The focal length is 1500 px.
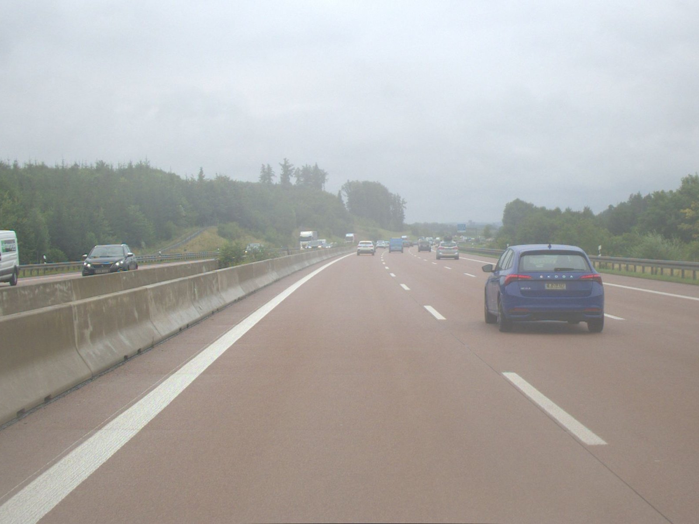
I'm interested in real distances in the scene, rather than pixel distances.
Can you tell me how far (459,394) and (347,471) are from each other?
5.10 meters

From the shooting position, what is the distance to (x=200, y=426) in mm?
12380

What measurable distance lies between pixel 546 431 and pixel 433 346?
31.4 ft

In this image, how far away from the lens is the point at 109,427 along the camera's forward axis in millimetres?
12429

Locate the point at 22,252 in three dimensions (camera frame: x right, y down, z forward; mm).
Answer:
(-14325, -401, 65628)

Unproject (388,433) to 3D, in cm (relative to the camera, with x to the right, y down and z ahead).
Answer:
(31, 135, 1186)

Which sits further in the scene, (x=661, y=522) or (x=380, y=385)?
(x=380, y=385)

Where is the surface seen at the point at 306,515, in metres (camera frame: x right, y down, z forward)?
(-0.24, 1.42, 8.45)

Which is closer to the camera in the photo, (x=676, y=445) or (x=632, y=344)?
(x=676, y=445)

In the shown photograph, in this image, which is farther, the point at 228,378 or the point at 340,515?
the point at 228,378

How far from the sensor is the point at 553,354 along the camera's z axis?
799 inches

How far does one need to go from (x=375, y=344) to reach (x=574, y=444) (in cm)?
1097

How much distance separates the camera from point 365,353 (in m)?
20.2

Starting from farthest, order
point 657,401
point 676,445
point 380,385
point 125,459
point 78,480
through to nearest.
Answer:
point 380,385 → point 657,401 → point 676,445 → point 125,459 → point 78,480

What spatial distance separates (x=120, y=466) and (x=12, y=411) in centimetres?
235

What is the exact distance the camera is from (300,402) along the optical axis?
14.1m

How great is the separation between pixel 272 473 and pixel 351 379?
682 centimetres

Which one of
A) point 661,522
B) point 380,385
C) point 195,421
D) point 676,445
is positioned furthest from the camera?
point 380,385

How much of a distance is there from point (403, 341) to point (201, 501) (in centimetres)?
1426

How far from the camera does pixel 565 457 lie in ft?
35.1

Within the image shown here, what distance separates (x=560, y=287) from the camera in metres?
22.8

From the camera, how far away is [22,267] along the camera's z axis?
6633cm

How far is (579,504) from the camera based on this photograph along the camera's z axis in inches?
347
